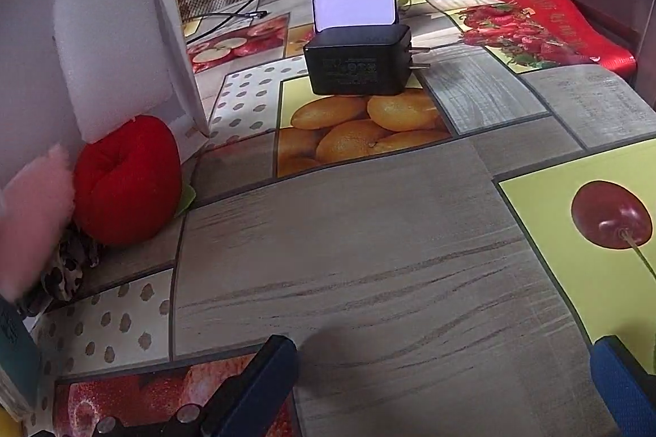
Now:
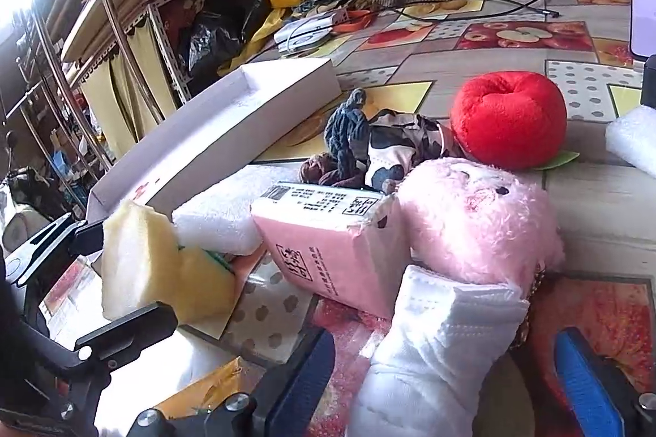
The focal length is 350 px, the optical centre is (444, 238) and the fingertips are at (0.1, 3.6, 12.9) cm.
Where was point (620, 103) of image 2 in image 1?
[287, 101]
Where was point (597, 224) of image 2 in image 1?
[215, 282]
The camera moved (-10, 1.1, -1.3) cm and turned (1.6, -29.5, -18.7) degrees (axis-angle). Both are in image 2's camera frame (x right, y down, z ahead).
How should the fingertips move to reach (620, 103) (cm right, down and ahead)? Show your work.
Match in image 1: (287, 101)
Lens distortion: too large to triangulate
Depth ≈ 24.0 cm
Right of the camera ≈ 14.1 cm
Down from the camera ≈ -10.8 cm
From the fingertips = (right, down, depth) − fingertips = (14.1, -10.8, 24.0) − (0.1, 3.6, 12.9) = (14.0, -14.4, 11.1) cm
Between the fingers? no
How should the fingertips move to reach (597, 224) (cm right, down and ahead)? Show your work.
Match in image 1: (215, 282)
Lens distortion: too large to triangulate
Depth ≈ 16.7 cm
Right of the camera ≈ 7.9 cm
Down from the camera ≈ -0.7 cm
From the fingertips = (right, down, depth) − fingertips = (7.9, -0.7, 16.7) − (0.1, 3.6, 12.9) = (7.8, -4.3, 3.8) cm
Between the fingers? no
